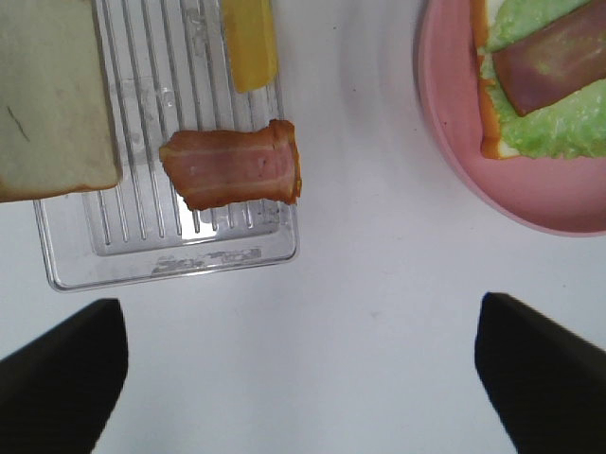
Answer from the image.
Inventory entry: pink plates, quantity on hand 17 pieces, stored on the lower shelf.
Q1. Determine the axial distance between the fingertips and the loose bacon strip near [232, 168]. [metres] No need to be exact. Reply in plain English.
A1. The approach depth from the fingertips to the loose bacon strip near [232, 168] is about 0.18 metres.

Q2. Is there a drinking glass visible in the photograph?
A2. No, there is not.

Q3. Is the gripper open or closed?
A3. It is open.

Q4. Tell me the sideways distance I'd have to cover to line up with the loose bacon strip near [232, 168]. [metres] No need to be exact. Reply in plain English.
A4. The sideways correction needed to align the end effector with the loose bacon strip near [232, 168] is 0.04 metres to the left.

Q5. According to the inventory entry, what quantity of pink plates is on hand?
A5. 17 pieces

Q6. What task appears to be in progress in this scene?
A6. A sandwich appears to be being assembled from separate ingredients.

